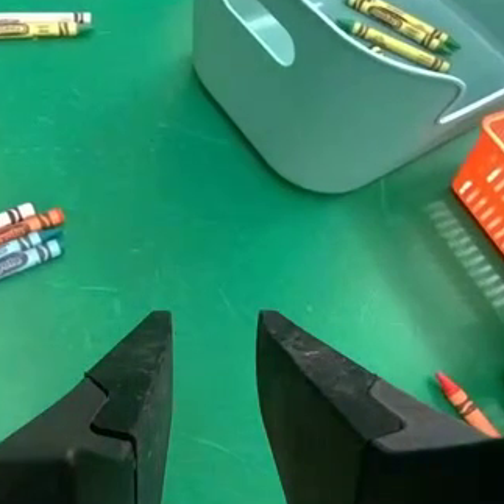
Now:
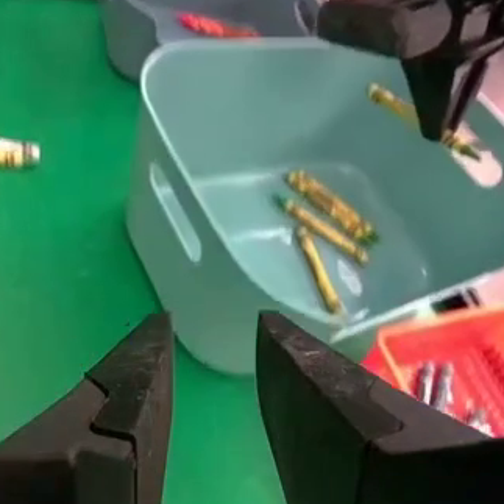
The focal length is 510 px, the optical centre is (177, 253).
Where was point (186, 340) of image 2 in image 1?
[281, 166]
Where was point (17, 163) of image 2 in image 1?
[72, 31]
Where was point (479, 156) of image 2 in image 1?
out of view
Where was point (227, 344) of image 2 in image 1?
[329, 151]
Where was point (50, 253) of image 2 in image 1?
[126, 110]
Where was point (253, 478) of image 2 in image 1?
[372, 284]
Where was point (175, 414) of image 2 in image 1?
[284, 238]
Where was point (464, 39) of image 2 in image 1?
out of view
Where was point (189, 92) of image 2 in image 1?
out of view
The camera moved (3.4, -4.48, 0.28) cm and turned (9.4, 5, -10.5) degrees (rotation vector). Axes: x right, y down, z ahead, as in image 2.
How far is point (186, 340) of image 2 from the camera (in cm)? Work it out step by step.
Same point in image 1: (281, 166)
Lens distortion: small
Without the rotation = (281, 166) rotated by (-9.4, -5, 10.5) degrees = (241, 267)
Shift in y = 267 - 340 = -73 px
Pixels from centre = 267 - 253 = 14 px
Depth = (focal length * move down - pixels from centre * move ahead) / shift = (510 * (-4.48) - 14 * 0.28) / (-73) = (-2284.8 - 3.92) / (-73) = -2288.72 / (-73) = 31.4 cm
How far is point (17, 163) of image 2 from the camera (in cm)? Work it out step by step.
Same point in image 1: (72, 31)
Lens distortion: small
Without the rotation = (72, 31) rotated by (-9.4, -5, 10.5) degrees = (66, 103)
Shift in y = 103 - 163 = -60 px
Pixels from centre = 103 - 253 = -150 px
Depth = (focal length * move down - pixels from centre * move ahead) / shift = (510 * (-4.48) - (-150) * 0.28) / (-60) = (-2284.8 - (-42)) / (-60) = -2242.8 / (-60) = 37.4 cm
